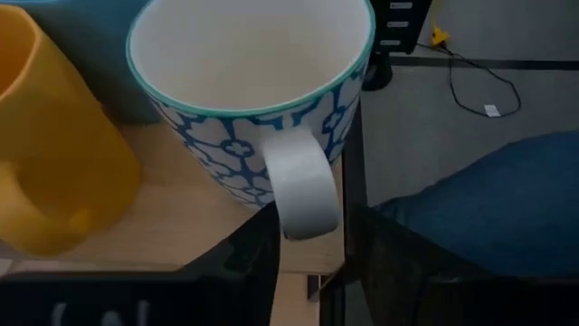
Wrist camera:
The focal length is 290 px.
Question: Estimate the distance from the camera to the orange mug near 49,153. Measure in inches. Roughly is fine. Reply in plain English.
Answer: The estimated depth of the orange mug near 49,153 from the camera is 5in.

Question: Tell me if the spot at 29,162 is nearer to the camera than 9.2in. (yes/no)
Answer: yes

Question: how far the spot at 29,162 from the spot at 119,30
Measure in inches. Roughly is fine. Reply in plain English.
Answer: The distance separating the spot at 29,162 and the spot at 119,30 is roughly 3in.

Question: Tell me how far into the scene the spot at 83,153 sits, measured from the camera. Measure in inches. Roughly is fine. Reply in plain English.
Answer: The spot at 83,153 sits 5in from the camera.

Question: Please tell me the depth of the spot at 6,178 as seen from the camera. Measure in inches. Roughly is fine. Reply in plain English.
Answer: The camera depth at the spot at 6,178 is 4in.

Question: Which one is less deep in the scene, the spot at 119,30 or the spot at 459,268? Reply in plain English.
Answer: Of the spot at 119,30 and the spot at 459,268, the camera is closer to the spot at 459,268.

